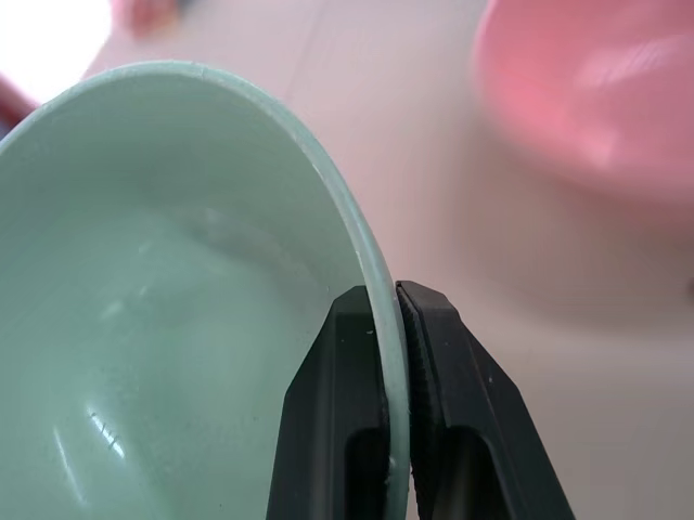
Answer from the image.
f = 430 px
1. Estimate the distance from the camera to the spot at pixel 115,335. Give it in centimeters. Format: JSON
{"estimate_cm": 14.1}
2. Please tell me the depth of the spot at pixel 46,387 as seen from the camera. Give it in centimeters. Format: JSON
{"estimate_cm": 14.1}
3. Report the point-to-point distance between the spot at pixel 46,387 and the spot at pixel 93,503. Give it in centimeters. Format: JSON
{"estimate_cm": 4.1}
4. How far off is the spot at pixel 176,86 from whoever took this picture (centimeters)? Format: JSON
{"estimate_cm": 8.7}
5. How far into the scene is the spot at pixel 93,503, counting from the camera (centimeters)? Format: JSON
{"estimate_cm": 13.3}
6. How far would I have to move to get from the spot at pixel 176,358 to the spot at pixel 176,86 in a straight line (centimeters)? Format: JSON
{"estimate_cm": 8.3}
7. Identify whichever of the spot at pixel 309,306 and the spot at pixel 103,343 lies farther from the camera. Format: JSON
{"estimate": "spot at pixel 103,343"}
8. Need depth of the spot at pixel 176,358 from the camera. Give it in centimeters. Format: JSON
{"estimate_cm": 13.3}
